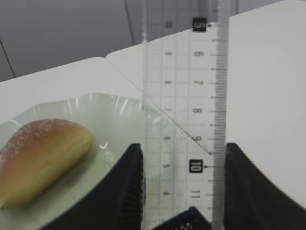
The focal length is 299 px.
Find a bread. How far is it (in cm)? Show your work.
Position in the image: (35, 158)
Edges: (14, 134), (55, 181)
Size in pixels = √((55 − 14)² + (181 − 134)²) = 62 px
True size ≈ 6.4 cm
Depth = focal length × true size ÷ size in pixels = 299 × 6.4 ÷ 62 = 30.9 cm
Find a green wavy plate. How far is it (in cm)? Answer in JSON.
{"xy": [110, 113], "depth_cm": 38.2}
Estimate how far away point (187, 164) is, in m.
0.111
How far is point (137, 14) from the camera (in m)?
1.132
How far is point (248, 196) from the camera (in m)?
0.080
